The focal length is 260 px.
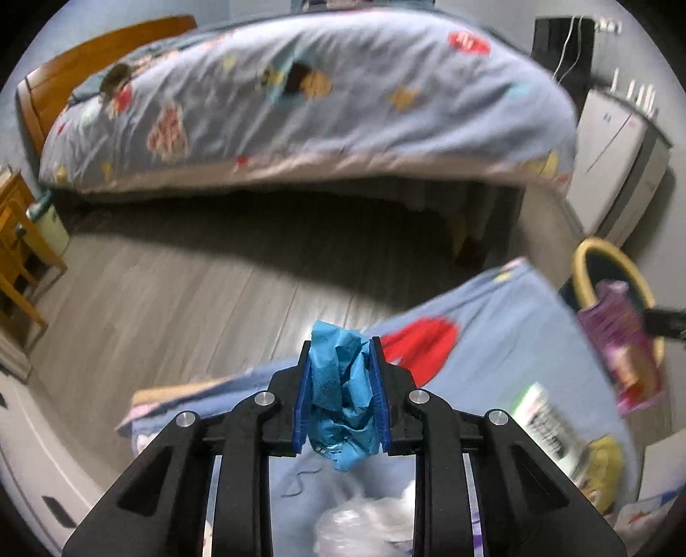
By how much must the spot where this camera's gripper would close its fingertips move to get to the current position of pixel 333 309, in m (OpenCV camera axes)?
(-0.019, 0.019, 0.404)

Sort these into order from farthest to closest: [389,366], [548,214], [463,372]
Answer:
[548,214] > [463,372] > [389,366]

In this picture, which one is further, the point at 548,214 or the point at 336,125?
the point at 548,214

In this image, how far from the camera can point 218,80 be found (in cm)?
37.6

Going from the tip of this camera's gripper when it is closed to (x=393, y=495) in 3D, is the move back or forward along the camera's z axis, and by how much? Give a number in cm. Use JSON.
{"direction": "forward", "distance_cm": 2.5}

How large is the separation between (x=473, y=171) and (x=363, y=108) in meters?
0.202

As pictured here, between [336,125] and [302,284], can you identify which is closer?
[336,125]

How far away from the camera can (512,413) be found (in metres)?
0.189

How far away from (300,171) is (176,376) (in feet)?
1.515

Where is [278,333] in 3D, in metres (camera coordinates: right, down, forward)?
(-0.127, 0.098, 0.497)

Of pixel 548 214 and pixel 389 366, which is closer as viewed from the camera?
pixel 389 366

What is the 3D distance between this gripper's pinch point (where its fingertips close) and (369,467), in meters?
0.119

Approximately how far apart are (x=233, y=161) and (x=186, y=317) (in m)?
0.350

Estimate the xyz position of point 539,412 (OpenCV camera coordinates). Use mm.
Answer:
(177, 117, 168)

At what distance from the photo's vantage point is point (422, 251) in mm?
641

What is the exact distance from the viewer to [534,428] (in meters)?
0.160

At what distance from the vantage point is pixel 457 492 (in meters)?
0.041

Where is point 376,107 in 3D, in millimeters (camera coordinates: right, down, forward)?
(53, -282, 353)

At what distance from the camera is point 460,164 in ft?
1.053

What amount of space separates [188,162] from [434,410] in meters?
0.641

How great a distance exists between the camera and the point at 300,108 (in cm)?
38.7

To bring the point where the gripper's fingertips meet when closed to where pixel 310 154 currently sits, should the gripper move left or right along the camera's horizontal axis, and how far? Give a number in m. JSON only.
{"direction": "left", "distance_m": 0.056}

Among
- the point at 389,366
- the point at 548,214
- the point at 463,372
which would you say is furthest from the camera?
the point at 548,214

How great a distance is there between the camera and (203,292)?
0.551 m

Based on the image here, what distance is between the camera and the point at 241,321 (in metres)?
0.512

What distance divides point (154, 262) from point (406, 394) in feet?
2.532

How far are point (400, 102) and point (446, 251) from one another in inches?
16.06
